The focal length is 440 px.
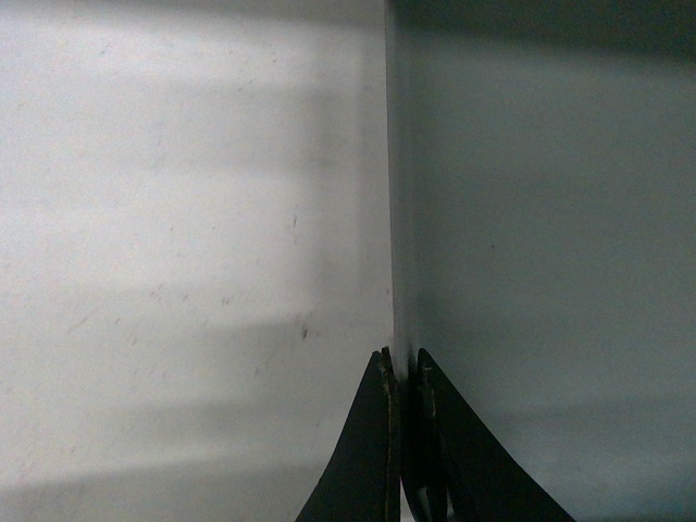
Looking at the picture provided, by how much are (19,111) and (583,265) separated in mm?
154

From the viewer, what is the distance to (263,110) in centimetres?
12.4

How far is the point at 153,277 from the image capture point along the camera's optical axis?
110 mm

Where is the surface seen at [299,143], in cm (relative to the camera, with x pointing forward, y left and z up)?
(12.3, 1.6, 3.6)

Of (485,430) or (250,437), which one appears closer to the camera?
(485,430)

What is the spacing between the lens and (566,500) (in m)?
0.10

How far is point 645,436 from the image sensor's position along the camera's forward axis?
0.11 m

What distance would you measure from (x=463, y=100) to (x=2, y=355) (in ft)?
0.44

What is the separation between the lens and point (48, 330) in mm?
104

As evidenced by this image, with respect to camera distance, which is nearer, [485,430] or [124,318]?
[485,430]

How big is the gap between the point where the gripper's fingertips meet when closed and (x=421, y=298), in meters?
0.02

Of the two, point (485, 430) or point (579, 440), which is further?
point (579, 440)

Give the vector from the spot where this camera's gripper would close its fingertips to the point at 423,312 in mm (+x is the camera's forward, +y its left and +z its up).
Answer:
(9, -8, 12)

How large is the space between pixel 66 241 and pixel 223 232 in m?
0.04

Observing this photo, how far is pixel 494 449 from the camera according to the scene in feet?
0.23

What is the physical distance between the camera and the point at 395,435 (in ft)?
0.24

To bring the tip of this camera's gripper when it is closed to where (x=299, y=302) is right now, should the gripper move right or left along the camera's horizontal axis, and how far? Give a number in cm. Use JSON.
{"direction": "left", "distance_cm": 2.3}

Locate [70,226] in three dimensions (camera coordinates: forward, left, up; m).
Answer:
(0.110, 0.072, 0.011)

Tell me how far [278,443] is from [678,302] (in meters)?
0.11

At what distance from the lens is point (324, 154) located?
4.83 inches

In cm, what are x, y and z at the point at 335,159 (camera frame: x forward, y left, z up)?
(12.3, 0.6, 3.1)

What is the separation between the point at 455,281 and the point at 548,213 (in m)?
0.03

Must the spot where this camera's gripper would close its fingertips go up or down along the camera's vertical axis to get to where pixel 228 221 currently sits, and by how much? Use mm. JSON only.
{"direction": "up", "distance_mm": 35}

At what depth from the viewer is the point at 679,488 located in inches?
4.29
